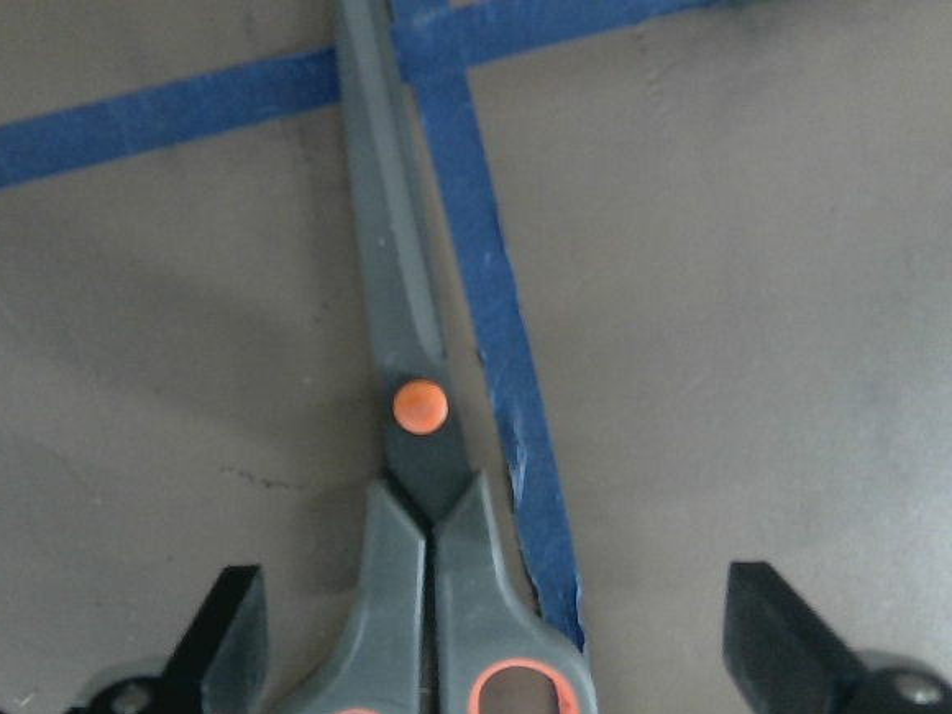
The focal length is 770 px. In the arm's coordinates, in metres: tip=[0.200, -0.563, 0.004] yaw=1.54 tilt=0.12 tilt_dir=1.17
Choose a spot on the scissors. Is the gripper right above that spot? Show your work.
Scissors: pixel (422, 476)
Spot straight below the gripper: (495, 578)
Error right in the image ~ -0.015 m
Error up in the image ~ 0.023 m
Image right, in the arm's axes = (cos(yaw), sin(yaw)) = (cos(1.54), sin(1.54)) = (0.031, 1.000)
Image up, in the arm's axes = (-sin(yaw), cos(yaw)) = (-1.000, 0.031)
Move = error right * image right + error up * image up = -0.015 * (0.031, 1.000) + 0.023 * (-1.000, 0.031) = (-0.023, -0.014) m
Target = tip + move = (0.200, -0.563) + (-0.023, -0.014) = (0.177, -0.577) m
Distance to move = sqrt((-0.023)**2 + (-0.014)**2) = 0.027 m
Lined up (within 0.02 m)? 0.027 >= 0.02, so no
